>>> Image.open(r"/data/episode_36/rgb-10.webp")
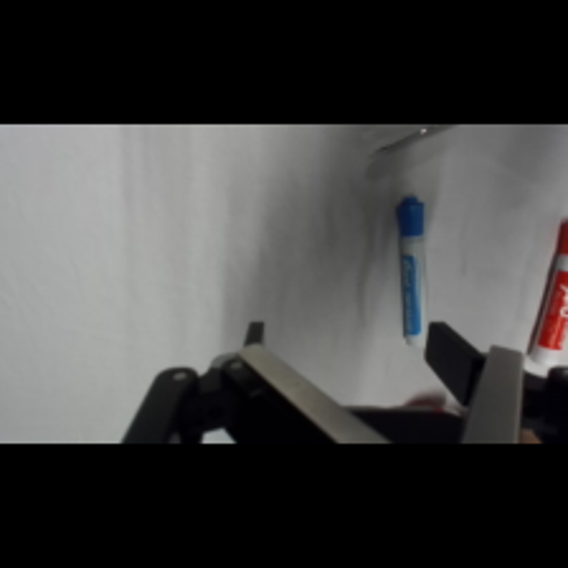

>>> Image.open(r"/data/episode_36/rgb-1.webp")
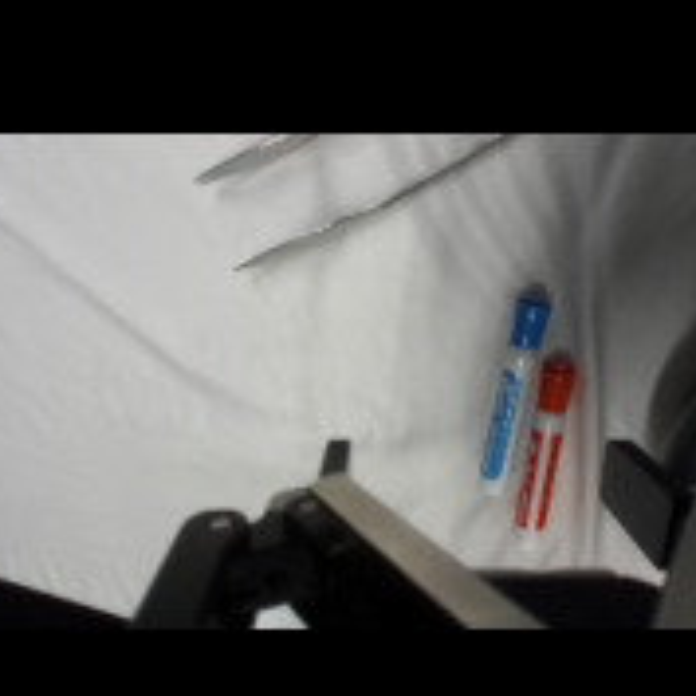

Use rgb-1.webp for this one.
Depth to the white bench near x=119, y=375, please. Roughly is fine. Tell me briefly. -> Depth: 36 cm.
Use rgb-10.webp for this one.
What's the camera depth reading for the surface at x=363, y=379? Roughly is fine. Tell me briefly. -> It's roughly 29 cm from the lens.
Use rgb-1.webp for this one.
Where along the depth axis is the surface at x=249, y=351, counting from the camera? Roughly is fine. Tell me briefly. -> 32 cm or so.
